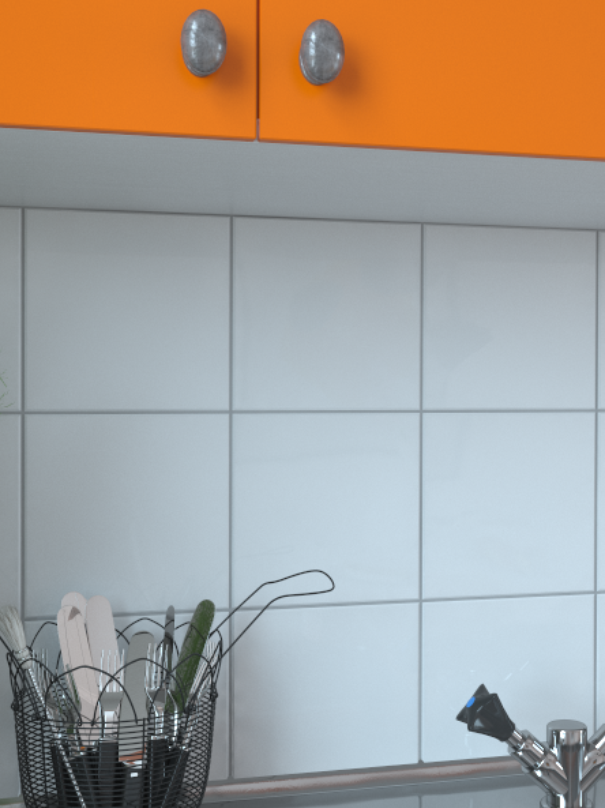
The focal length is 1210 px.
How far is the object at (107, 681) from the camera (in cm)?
105.5
